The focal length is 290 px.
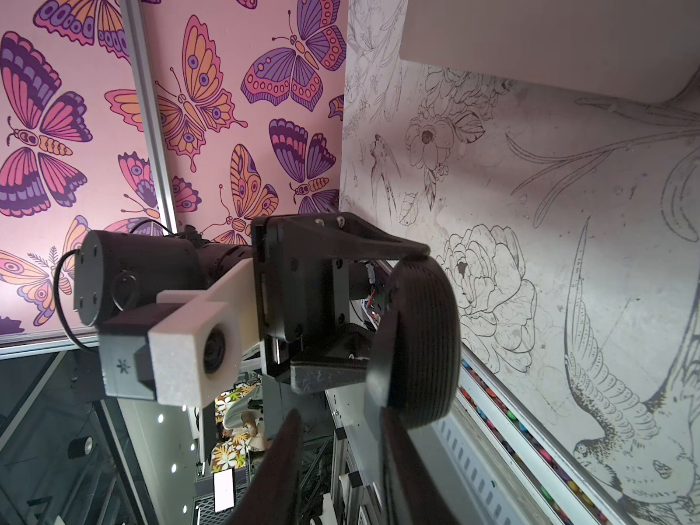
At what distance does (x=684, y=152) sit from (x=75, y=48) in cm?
82.9

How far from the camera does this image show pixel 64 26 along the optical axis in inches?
19.74

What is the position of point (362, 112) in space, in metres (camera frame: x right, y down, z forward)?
(0.022, -0.254, 0.533)

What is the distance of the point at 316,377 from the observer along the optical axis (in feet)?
0.591

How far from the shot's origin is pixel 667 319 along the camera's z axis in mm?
169

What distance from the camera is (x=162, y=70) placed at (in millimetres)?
569

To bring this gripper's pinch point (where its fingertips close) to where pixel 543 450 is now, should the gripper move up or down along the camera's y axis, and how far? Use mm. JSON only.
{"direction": "down", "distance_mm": 95}

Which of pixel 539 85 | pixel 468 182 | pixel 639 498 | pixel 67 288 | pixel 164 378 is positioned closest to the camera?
pixel 164 378

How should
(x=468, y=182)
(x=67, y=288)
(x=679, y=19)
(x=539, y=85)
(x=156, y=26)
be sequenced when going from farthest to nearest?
(x=67, y=288) → (x=156, y=26) → (x=468, y=182) → (x=539, y=85) → (x=679, y=19)

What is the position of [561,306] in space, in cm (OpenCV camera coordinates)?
(15.5, 3.0, 22.4)

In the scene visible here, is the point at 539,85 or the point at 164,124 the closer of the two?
the point at 539,85

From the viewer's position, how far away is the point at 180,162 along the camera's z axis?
25.29 inches

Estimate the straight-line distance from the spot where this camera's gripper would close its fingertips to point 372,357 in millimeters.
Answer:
32

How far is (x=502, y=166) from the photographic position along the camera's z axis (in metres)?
0.260

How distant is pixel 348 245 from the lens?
0.543 ft

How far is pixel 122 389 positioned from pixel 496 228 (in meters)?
0.285

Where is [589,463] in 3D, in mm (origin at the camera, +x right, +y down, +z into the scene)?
(167, 132, 216)

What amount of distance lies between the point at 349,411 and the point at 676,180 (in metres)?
0.718

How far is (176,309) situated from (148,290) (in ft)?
0.222

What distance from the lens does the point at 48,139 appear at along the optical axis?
55.7 cm

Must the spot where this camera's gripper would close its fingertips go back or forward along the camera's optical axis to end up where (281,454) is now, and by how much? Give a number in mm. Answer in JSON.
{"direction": "back", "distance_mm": 22}

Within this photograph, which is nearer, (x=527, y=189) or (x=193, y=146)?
(x=527, y=189)

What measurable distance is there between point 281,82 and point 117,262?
23.75 inches

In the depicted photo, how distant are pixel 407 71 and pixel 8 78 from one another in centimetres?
70.9

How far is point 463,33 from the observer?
0.920 ft

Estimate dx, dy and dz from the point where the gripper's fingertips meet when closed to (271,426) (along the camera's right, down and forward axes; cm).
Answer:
(-38.3, 70.1, 134.9)

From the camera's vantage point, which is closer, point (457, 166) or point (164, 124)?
point (457, 166)
